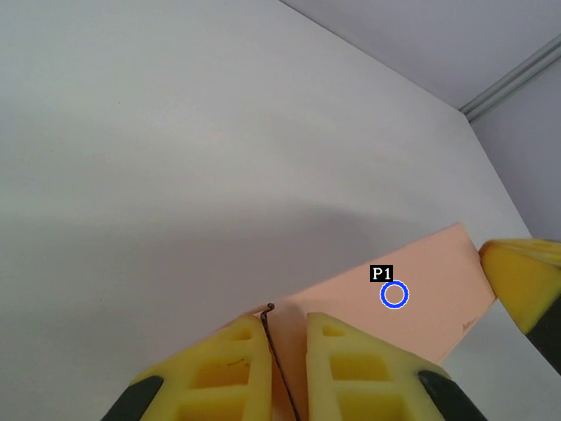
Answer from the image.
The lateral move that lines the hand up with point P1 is 0.037 metres right.
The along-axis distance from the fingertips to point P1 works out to 0.024 metres.
